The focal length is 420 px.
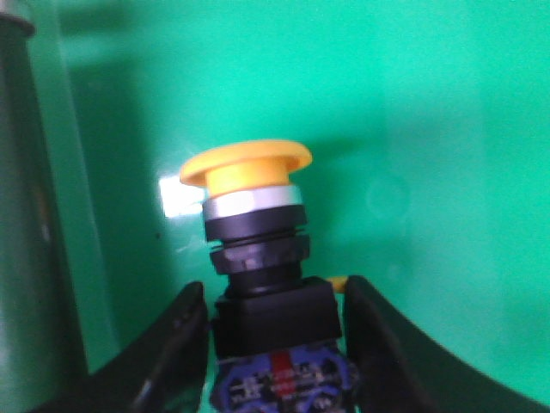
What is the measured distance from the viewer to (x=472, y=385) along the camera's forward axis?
67 mm

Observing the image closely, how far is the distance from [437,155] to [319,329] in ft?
0.304

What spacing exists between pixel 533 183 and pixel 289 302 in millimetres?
117

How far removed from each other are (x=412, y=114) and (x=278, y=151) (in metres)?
0.074

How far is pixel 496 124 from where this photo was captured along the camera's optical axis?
15.9cm

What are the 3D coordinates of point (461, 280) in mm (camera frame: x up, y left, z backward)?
(-32, -71, -160)

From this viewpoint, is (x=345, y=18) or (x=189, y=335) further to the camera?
(x=345, y=18)

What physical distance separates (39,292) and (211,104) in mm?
85

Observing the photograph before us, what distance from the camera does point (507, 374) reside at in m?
0.162

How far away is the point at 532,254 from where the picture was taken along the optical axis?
0.528ft

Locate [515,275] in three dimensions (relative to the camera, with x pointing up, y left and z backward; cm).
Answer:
(-3.0, -9.2, -16.1)

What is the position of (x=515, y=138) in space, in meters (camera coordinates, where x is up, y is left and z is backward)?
(0.021, -0.090, -0.159)

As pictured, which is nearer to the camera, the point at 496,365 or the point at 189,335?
the point at 189,335

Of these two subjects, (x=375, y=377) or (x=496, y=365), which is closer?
(x=375, y=377)

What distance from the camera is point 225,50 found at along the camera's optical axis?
5.95 inches

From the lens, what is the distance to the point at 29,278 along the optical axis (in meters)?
0.091

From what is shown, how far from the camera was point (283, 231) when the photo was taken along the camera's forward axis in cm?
10.5

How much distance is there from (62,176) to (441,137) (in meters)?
0.135

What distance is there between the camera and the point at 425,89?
15.6 centimetres

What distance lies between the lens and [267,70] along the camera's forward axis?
6.00 inches

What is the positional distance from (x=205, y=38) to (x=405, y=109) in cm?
7.7
